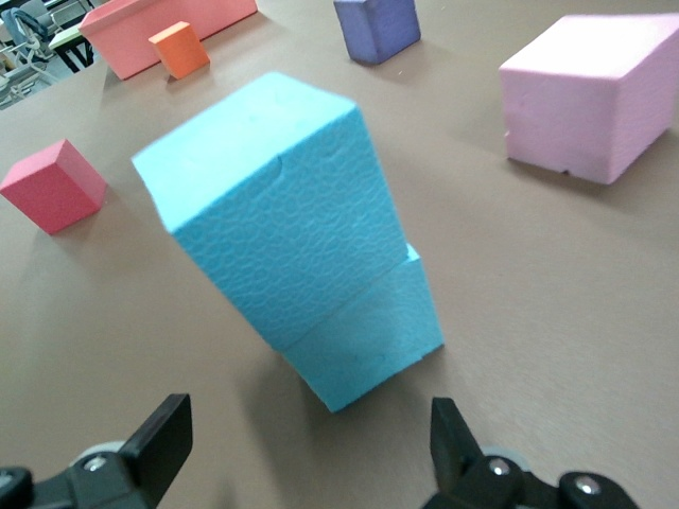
the block at (53,185) forward offset from fingertips along the tool axis: 244 mm.
alignment offset from the gripper axis to the block at (53,185): Left by 265 mm; up by 101 mm.
